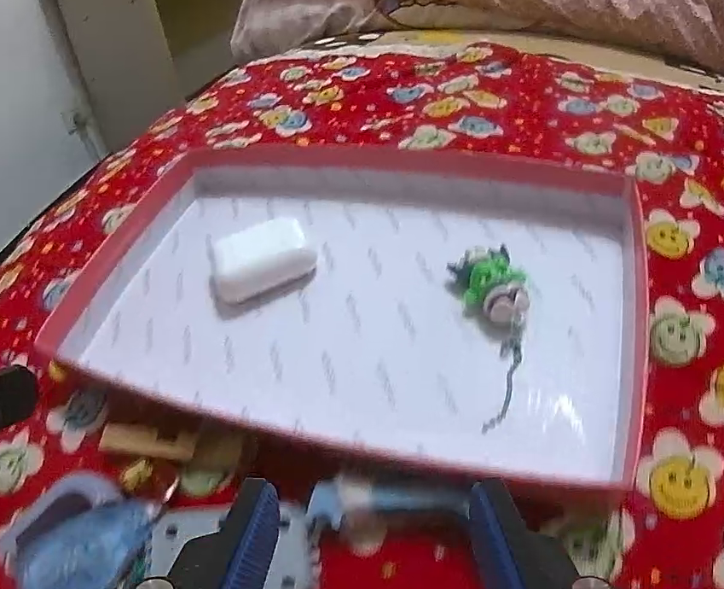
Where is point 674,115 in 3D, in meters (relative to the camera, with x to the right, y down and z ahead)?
(0.272, -0.166, 0.387)

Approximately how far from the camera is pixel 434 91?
1.468 feet

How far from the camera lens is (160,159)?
0.428m

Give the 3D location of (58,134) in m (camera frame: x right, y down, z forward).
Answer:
(-0.894, -0.498, 1.324)

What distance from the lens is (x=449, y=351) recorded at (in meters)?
0.228

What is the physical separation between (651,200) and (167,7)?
1742mm

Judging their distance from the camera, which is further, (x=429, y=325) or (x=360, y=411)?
(x=429, y=325)

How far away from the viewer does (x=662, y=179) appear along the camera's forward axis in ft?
0.967

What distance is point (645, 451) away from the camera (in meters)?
0.183

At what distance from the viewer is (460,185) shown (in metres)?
0.288

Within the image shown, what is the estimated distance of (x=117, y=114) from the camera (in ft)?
4.603

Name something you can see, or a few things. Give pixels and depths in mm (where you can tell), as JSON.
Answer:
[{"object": "green figure keychain", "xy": [492, 285], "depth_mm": 227}, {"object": "shallow red box", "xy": [630, 330]}, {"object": "white earbud case", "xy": [263, 258], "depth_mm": 263}]

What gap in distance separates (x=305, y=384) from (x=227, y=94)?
1.440 feet

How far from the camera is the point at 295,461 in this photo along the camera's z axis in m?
0.204

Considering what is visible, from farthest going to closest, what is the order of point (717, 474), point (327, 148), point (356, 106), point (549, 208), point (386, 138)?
point (356, 106), point (386, 138), point (327, 148), point (549, 208), point (717, 474)

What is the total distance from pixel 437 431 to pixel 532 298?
82 mm

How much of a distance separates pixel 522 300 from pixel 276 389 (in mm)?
116

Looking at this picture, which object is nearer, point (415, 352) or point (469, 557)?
point (469, 557)
